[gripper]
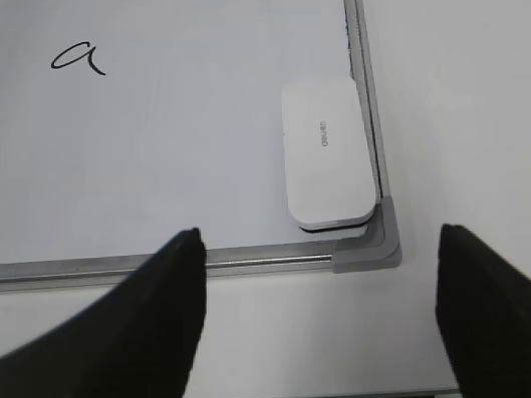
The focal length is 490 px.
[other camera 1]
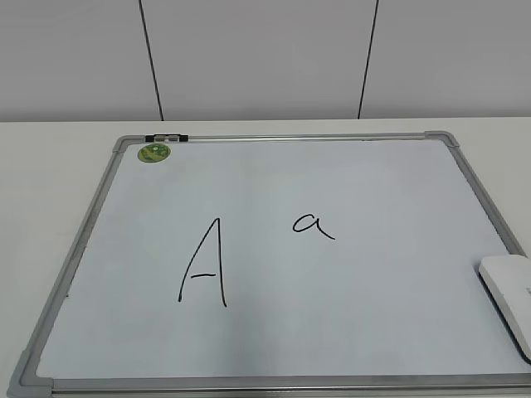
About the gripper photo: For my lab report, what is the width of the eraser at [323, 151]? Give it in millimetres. 59 mm.
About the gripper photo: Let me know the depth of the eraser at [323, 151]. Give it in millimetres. 350 mm.
